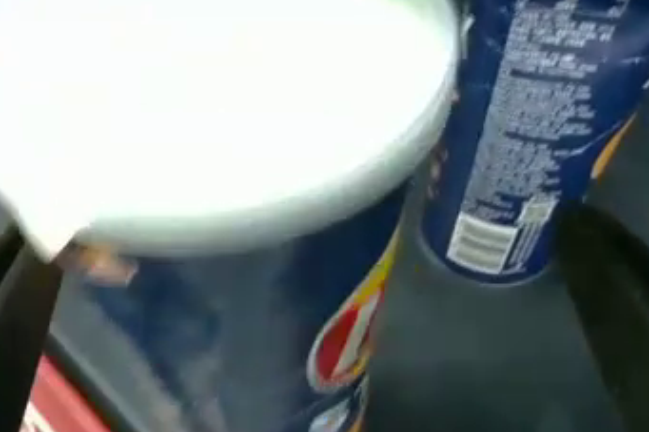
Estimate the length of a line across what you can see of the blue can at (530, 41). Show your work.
Physical size ≈ 6.4 cm
Edges: (468, 5), (636, 103)
Size in the image = √((636 - 468)² + (103 - 5)²) = 194 px
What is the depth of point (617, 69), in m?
0.19
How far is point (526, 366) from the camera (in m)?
0.27
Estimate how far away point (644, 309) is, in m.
0.09
